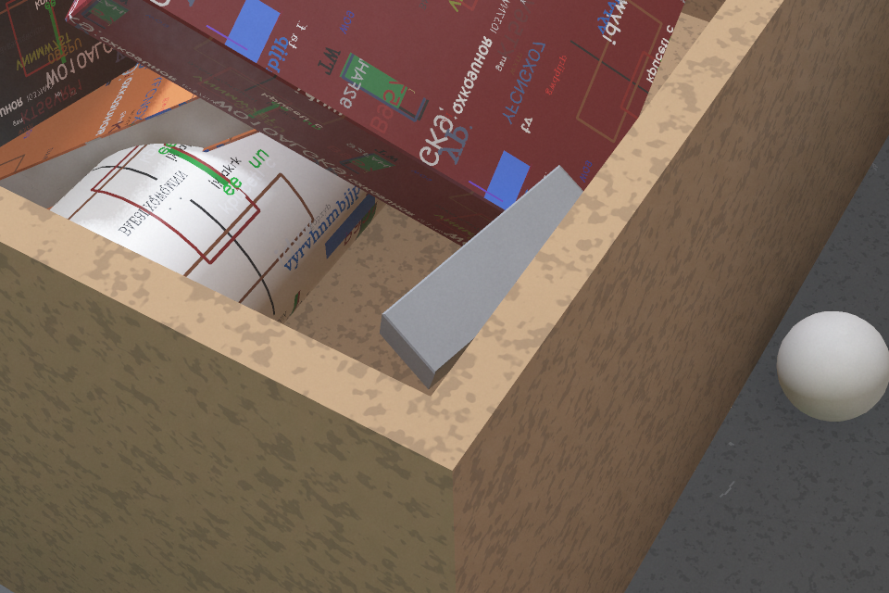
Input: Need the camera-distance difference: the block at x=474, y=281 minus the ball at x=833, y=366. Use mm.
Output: Depth difference is -93 mm.
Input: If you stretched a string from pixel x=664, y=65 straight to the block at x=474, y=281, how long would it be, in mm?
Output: Straight line: 278 mm.
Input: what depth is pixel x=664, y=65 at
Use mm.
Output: 634 mm or so.
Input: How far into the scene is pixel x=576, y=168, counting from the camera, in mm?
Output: Maybe 436 mm.
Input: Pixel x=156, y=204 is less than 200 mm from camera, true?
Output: no
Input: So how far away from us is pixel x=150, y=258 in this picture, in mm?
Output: The camera is 454 mm from pixel x=150, y=258.
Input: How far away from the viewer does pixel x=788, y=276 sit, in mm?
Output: 511 mm.
